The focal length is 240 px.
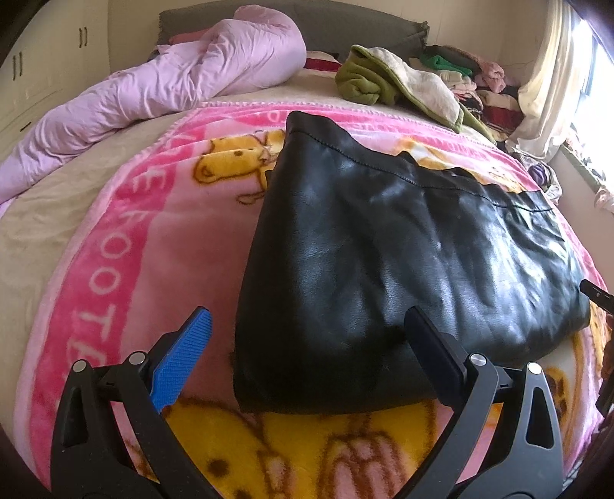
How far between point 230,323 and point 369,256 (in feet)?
0.34

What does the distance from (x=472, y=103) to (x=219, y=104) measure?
1.55 metres

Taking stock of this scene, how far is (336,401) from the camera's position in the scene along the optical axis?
0.318 ft

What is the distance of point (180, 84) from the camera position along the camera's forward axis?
44.6cm

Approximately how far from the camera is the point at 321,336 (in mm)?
106

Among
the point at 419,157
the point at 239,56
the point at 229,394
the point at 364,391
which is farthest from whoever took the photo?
the point at 239,56

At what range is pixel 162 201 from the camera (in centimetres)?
22.8

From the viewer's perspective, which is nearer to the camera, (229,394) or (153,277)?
(229,394)

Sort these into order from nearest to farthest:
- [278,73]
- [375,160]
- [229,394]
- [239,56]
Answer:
[229,394] < [375,160] < [239,56] < [278,73]

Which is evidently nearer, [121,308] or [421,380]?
[421,380]

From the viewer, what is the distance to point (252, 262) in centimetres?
13.0

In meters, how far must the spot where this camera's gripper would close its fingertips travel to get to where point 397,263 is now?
0.06

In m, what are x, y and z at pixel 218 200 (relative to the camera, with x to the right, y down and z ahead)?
(-0.093, -0.047, 0.237)

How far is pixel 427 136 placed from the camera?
0.46 m

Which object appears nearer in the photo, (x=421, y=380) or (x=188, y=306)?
(x=421, y=380)

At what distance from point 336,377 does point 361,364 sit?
0.56 inches

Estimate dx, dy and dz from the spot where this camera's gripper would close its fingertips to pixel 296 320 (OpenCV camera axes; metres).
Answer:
(-0.004, 0.001, -0.023)

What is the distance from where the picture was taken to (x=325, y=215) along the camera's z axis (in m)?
0.15

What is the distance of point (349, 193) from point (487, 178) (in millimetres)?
411

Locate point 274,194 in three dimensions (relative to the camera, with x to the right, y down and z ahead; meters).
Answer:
(-0.020, -0.032, 0.151)

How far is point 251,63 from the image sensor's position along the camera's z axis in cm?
54.3

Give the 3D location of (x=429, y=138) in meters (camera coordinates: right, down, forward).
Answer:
(0.285, -0.242, 0.450)

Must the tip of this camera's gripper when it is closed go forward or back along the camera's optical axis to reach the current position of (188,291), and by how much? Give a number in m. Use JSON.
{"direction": "forward", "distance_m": 0.031}

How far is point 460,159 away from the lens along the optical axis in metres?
0.42

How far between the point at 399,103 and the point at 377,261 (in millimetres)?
820

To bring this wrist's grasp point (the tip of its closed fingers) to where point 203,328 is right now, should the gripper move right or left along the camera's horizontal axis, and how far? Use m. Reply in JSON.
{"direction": "left", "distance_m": 0.049}

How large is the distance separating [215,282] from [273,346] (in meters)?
0.09
